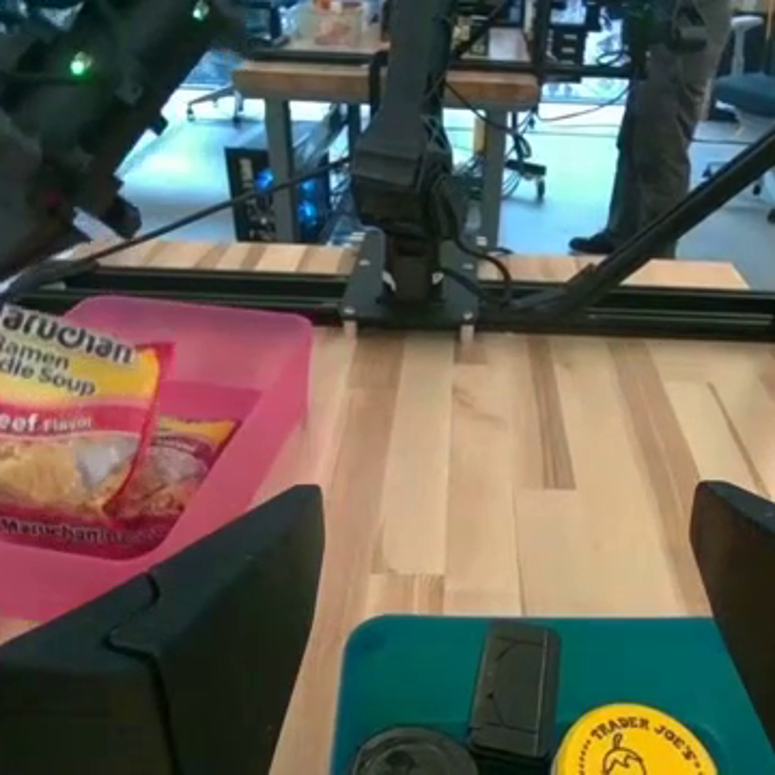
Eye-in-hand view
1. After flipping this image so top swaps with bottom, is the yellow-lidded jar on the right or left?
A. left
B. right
B
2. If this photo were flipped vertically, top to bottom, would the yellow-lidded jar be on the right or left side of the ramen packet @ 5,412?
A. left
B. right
B
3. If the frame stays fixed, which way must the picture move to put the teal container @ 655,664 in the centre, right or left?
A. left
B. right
A
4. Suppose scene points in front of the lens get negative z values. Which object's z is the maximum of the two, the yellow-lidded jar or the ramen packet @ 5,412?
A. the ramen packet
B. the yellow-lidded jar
B
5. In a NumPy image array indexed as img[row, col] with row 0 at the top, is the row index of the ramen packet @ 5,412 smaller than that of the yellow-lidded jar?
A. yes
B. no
A
